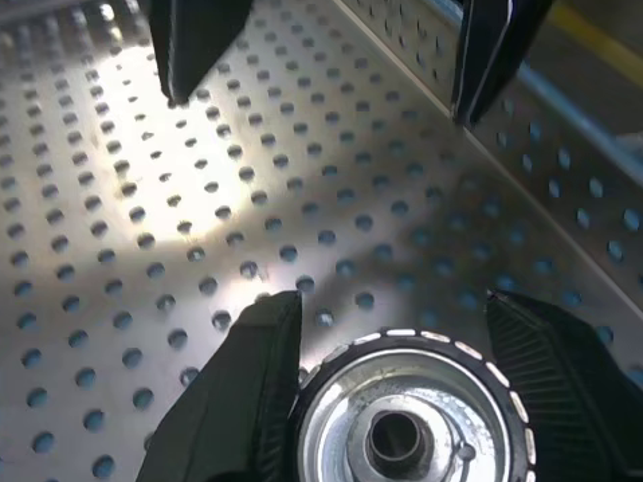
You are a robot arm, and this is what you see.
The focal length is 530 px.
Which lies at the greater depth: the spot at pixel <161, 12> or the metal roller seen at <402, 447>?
spot at pixel <161, 12>
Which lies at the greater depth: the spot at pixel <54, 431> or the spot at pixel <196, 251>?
spot at pixel <196, 251>
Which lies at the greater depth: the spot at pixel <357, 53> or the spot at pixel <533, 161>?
spot at pixel <357, 53>
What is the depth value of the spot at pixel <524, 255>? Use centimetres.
17.0
